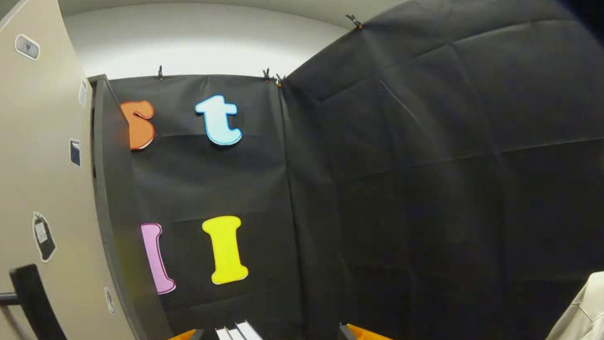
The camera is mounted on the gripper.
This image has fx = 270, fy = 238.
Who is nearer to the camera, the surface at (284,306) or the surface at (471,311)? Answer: surface at (471,311)
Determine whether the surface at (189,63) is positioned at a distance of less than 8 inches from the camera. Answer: Nope.
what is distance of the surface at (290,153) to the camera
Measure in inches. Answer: 17.3
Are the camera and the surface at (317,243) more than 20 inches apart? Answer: Nope.
